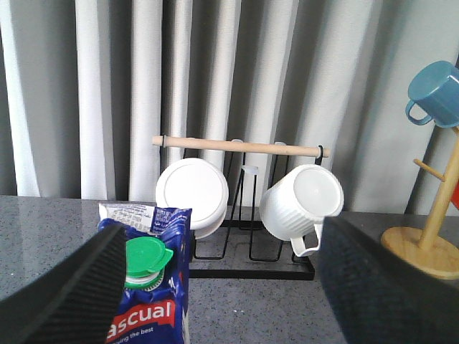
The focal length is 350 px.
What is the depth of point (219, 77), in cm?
57.0
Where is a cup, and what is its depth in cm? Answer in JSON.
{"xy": [295, 206], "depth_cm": 42.0}
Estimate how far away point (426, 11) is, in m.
0.589
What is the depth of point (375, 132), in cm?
67.4
